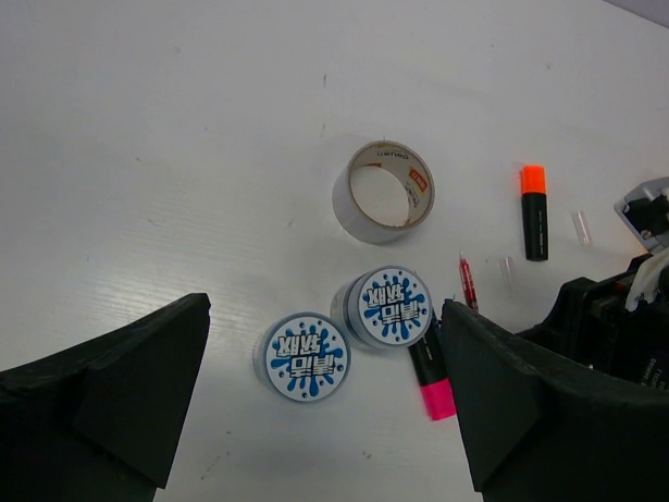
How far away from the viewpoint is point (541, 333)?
0.301 metres

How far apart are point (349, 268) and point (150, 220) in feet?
0.579

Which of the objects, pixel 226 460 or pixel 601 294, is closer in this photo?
pixel 601 294

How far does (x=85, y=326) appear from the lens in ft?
1.069

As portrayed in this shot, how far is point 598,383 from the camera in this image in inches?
2.89

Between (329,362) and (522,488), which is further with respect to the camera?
(329,362)

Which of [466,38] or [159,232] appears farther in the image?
[466,38]

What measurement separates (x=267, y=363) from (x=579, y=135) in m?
0.465

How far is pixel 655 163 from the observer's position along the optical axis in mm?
542

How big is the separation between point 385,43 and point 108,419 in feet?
1.545

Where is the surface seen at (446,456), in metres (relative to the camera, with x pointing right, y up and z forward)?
(0.102, -0.186, 0.380)

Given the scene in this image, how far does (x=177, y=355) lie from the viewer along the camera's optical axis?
0.123 m

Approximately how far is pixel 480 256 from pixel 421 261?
2.68 inches

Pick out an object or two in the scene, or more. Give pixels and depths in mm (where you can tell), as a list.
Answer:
- orange-capped highlighter (533, 211): 453 mm
- tape ring (383, 192)

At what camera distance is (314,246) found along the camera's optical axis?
0.391m

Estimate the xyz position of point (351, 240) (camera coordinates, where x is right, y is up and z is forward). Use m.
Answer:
(0.016, 0.010, 0.402)

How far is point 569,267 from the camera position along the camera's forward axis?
466 mm

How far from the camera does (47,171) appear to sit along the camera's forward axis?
0.343m
